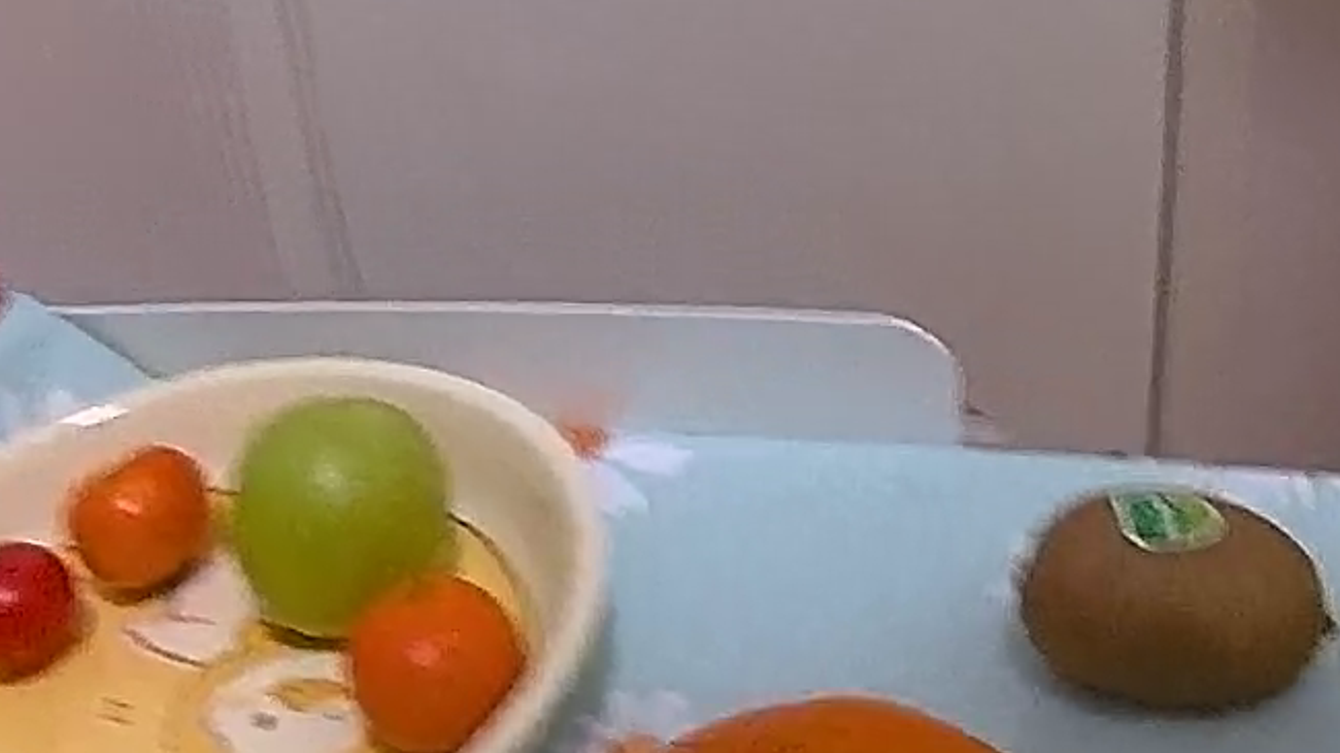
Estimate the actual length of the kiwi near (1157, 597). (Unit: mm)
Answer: 64 millimeters
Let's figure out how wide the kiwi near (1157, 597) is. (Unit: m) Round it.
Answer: 0.04 meters
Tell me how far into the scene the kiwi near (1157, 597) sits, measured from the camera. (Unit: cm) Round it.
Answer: 30 centimeters
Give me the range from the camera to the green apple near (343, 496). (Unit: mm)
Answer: 319 millimeters
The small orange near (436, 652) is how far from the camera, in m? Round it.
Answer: 0.29 meters
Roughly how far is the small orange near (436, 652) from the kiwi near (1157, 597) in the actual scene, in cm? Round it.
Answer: 14 centimeters
